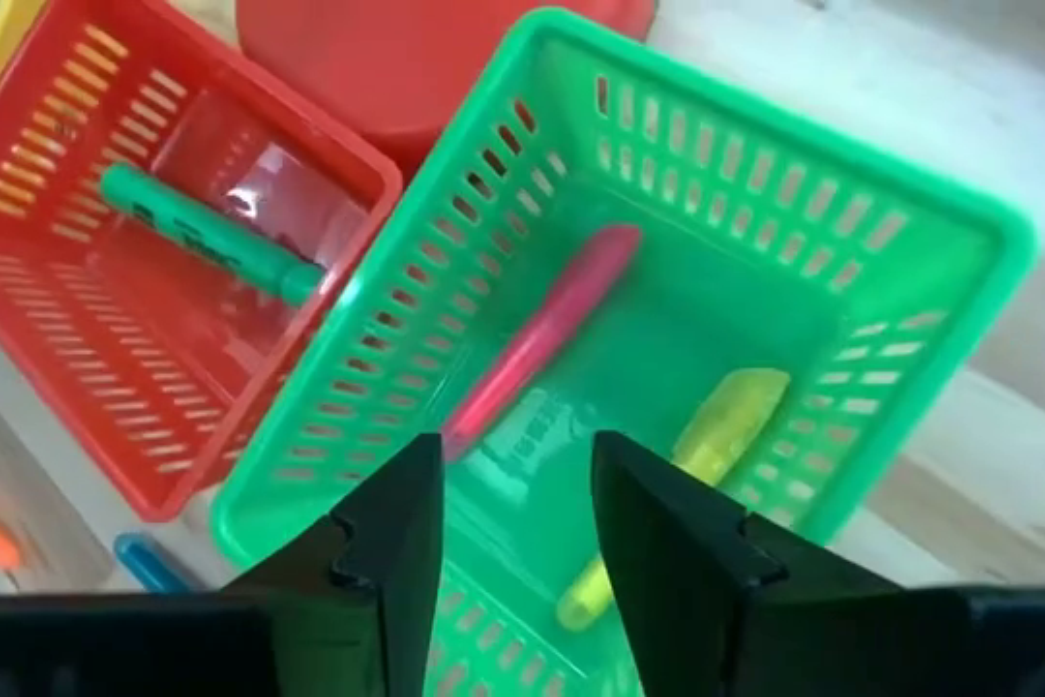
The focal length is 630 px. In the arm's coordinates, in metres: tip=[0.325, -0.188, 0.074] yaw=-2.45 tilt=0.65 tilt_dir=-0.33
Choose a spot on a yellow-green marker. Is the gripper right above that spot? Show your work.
Yellow-green marker: at (707, 455)
Where the gripper would land: (601, 457)
Error right in the picture ~ 0.029 m
Error up in the picture ~ 0.001 m
Picture right, in the arm's axes = (cos(yaw), sin(yaw)) = (cos(-2.45), sin(-2.45)) = (-0.770, -0.638)
Picture up, in the arm's axes = (-sin(yaw), cos(yaw)) = (0.638, -0.770)
Move = error right * picture right + error up * picture up = 0.029 * (-0.770, -0.638) + 0.001 * (0.638, -0.770) = (-0.022, -0.019) m
Goal = tip + move = (0.325, -0.188) + (-0.022, -0.019) = (0.303, -0.207) m
Distance to move = sqrt((-0.022)**2 + (-0.019)**2) = 0.029 m
Lined up (within 0.02 m)? 0.029 >= 0.02, so no
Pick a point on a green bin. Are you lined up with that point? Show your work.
Green bin: at (918, 194)
Where the gripper would land: (601, 457)
Error right in the picture ~ 0.070 m
Error up in the picture ~ 0.046 m
Picture right, in the arm's axes = (cos(yaw), sin(yaw)) = (cos(-2.45), sin(-2.45)) = (-0.770, -0.638)
Picture up, in the arm's axes = (-sin(yaw), cos(yaw)) = (0.638, -0.770)
Move = error right * picture right + error up * picture up = 0.070 * (-0.770, -0.638) + 0.046 * (0.638, -0.770) = (-0.025, -0.080) m
Goal = tip + move = (0.325, -0.188) + (-0.025, -0.080) = (0.300, -0.268) m
Distance to move = sqrt((-0.025)**2 + (-0.080)**2) = 0.084 m
Lined up (within 0.02 m)? 0.084 >= 0.02, so no
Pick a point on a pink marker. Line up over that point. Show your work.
Pink marker: at (540, 339)
Where the gripper would land: (601, 457)
Error right in the picture ~ -0.014 m
Error up in the picture ~ 0.034 m
Picture right, in the arm's axes = (cos(yaw), sin(yaw)) = (cos(-2.45), sin(-2.45)) = (-0.770, -0.638)
Picture up, in the arm's axes = (-sin(yaw), cos(yaw)) = (0.638, -0.770)
Move = error right * picture right + error up * picture up = -0.014 * (-0.770, -0.638) + 0.034 * (0.638, -0.770) = (0.032, -0.017) m
Goal = tip + move = (0.325, -0.188) + (0.032, -0.017) = (0.357, -0.205) m
Distance to move = sqrt(0.032**2 + (-0.017)**2) = 0.036 m
Lined up before the move (within 0.02 m)? 0.036 >= 0.02, so no
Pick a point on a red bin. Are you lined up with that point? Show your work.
Red bin: at (18, 184)
Where the gripper would land: (601, 457)
Error right in the picture ~ -0.198 m
Error up in the picture ~ 0.098 m
Picture right, in the arm's axes = (cos(yaw), sin(yaw)) = (cos(-2.45), sin(-2.45)) = (-0.770, -0.638)
Picture up, in the arm's axes = (-sin(yaw), cos(yaw)) = (0.638, -0.770)
Move = error right * picture right + error up * picture up = -0.198 * (-0.770, -0.638) + 0.098 * (0.638, -0.770) = (0.215, 0.051) m
Goal = tip + move = (0.325, -0.188) + (0.215, 0.051) = (0.540, -0.137) m
Distance to move = sqrt(0.215**2 + 0.051**2) = 0.221 m
Lined up (within 0.02 m)? 0.221 >= 0.02, so no
